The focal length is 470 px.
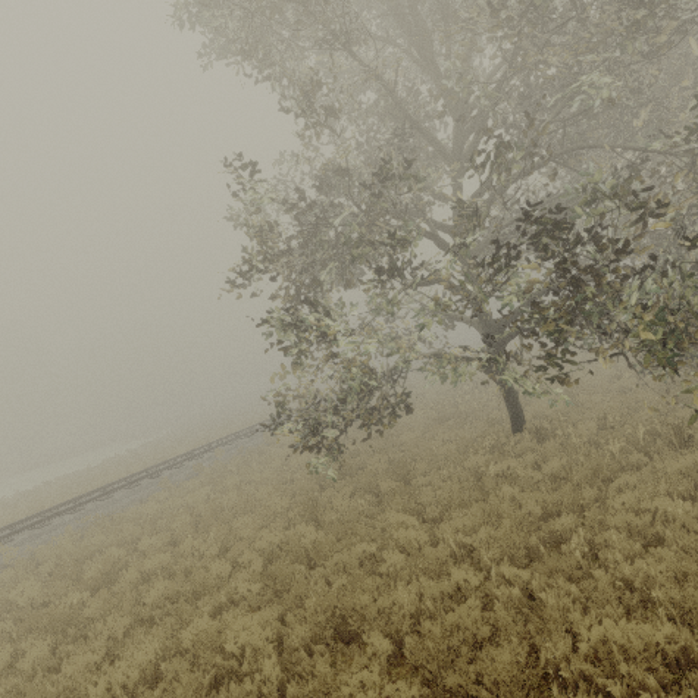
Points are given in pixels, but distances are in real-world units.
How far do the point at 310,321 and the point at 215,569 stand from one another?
500 centimetres

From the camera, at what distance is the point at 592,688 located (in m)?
4.53

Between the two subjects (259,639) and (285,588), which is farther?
(285,588)

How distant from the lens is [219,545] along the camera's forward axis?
999 centimetres

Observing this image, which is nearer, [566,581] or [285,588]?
[566,581]

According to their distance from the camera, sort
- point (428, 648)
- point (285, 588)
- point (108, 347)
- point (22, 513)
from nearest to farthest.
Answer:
1. point (428, 648)
2. point (285, 588)
3. point (22, 513)
4. point (108, 347)

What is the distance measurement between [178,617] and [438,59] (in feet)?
60.1

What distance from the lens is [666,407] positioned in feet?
40.3

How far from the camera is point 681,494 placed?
7.97 metres

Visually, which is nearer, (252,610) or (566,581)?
(566,581)

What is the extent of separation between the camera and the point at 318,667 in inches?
187

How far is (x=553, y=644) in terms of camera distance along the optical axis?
5.01 meters

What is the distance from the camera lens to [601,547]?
23.7 feet

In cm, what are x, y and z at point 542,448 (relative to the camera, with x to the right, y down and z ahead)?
(440, 234, 1107)

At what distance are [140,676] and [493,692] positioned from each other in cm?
454

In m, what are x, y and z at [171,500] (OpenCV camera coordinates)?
(-5.73, 4.90, 14.42)

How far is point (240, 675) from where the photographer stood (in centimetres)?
573

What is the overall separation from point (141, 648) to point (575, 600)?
594 cm

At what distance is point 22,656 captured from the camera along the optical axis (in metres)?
7.41

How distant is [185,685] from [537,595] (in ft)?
14.6

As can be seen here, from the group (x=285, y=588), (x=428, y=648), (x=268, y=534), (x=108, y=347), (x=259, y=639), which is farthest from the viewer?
(x=108, y=347)

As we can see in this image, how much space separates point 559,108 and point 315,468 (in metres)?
9.64
